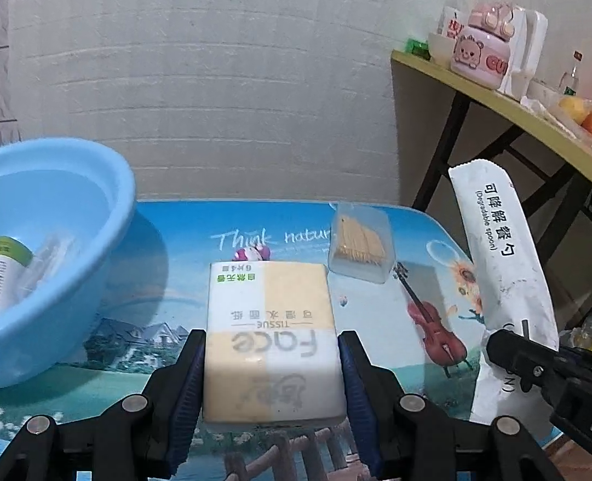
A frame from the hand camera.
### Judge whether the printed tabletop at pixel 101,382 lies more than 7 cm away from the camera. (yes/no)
yes

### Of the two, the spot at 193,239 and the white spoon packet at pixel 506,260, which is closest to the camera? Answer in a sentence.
The white spoon packet at pixel 506,260 is the nearer one.

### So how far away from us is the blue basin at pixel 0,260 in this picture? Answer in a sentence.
Its depth is about 18.0 cm.

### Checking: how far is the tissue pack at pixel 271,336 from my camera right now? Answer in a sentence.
The tissue pack at pixel 271,336 sits about 11.0 cm away.

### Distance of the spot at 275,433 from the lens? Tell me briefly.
Approximately 18.5 cm.

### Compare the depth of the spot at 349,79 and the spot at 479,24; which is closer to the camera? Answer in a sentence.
It looks like the spot at 479,24 is nearer.

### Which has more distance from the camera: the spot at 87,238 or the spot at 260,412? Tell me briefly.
The spot at 87,238, I'd say.

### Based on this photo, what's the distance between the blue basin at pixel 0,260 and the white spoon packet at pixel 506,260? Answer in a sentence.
I'd say 34.1 cm.

